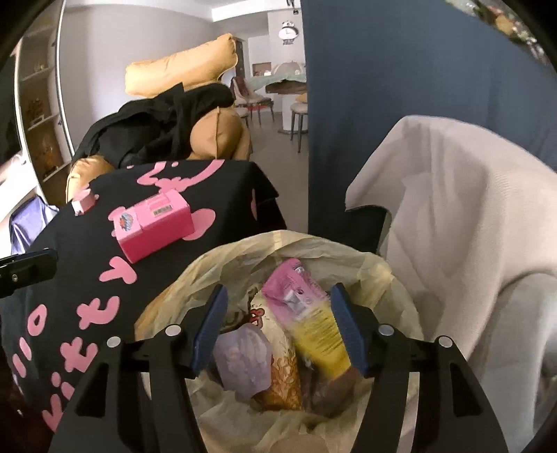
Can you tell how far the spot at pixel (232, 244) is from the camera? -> roughly 0.236 meters
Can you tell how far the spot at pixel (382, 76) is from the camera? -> roughly 0.251 meters
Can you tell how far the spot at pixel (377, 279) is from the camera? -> roughly 0.205 meters
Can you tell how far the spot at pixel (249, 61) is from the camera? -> roughly 4.213 meters
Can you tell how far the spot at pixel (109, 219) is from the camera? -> roughly 0.326 meters
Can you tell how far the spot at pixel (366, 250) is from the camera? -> roughly 0.475 meters
